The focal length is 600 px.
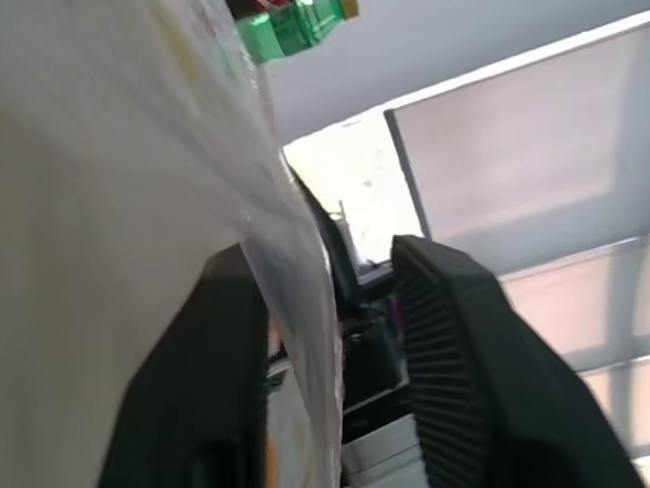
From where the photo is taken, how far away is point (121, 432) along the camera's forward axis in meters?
0.063

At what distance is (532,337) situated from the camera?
2.88 inches

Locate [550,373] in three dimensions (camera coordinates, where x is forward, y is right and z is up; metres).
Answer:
(0.069, 0.025, -0.014)

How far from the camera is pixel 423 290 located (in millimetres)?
84

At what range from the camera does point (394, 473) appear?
26.1 centimetres

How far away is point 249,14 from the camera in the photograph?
2.085 feet

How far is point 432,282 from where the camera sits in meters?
0.081

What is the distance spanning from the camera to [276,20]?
0.677 meters

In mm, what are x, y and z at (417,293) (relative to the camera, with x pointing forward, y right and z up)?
(86, 13, -7)

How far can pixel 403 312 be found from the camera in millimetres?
93

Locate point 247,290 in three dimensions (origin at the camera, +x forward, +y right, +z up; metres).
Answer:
(0.080, -0.010, -0.006)

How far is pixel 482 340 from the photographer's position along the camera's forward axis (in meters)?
0.071
